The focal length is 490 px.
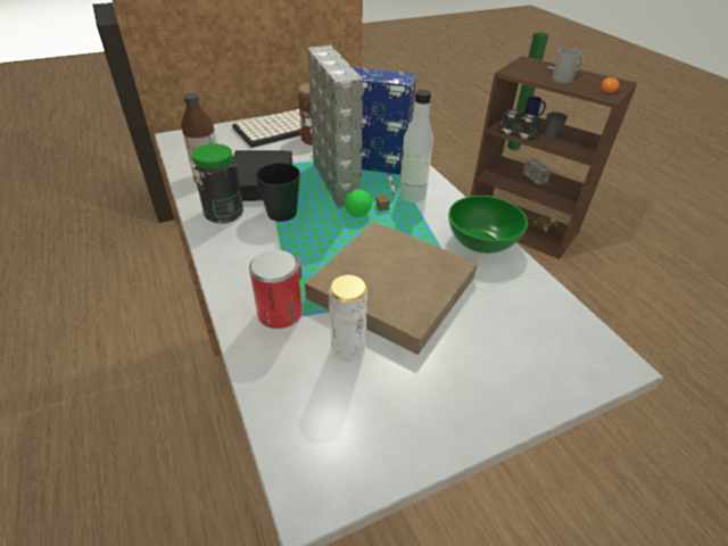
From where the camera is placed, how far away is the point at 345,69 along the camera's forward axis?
2.987 ft

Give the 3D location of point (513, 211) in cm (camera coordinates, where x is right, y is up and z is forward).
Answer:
(29.5, 12.2, 96.3)

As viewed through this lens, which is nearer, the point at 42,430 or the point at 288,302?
the point at 288,302

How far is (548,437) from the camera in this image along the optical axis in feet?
2.226

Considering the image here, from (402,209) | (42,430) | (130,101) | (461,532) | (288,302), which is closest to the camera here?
(288,302)

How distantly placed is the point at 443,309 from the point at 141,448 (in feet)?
4.341

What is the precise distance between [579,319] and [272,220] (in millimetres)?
611

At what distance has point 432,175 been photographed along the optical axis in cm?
115.6

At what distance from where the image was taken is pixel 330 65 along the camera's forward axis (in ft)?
3.041

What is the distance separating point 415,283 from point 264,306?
252 millimetres

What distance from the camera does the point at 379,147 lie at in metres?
1.120

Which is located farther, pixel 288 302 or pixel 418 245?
pixel 418 245

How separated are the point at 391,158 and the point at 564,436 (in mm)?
1186

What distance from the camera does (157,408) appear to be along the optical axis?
5.712 feet

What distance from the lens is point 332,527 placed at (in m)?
0.564

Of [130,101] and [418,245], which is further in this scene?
[130,101]

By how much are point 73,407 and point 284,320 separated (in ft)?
4.546

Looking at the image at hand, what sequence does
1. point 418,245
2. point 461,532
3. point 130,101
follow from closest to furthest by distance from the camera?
point 418,245, point 461,532, point 130,101

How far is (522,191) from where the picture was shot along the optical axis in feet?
7.753

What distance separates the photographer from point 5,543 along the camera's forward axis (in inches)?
55.29

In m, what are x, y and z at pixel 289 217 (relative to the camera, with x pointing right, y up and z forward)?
(-0.153, 0.113, 1.005)

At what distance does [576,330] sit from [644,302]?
5.493ft

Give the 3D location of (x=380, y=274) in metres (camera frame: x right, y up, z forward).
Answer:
(0.028, -0.003, 0.835)
